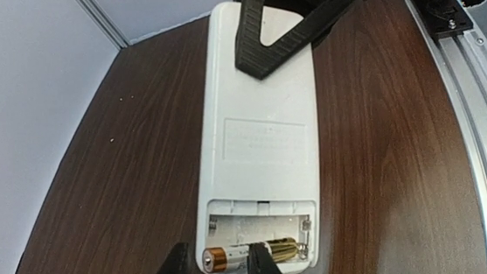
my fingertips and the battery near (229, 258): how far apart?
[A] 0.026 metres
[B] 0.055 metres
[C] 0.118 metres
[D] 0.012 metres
D
